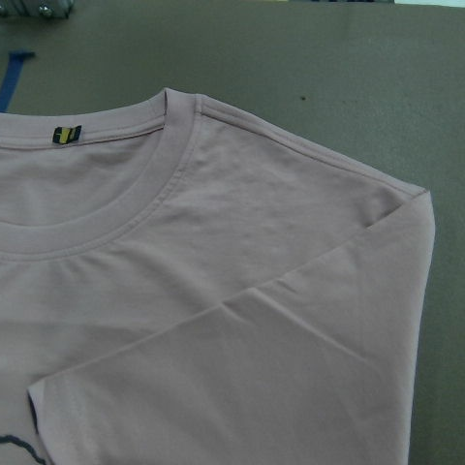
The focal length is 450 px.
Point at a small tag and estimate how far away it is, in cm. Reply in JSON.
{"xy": [64, 135], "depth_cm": 26.7}
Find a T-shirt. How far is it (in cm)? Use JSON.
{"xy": [163, 280], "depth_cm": 22.8}
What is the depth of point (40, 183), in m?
0.256
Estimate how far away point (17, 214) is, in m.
0.250
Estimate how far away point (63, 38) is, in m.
0.297
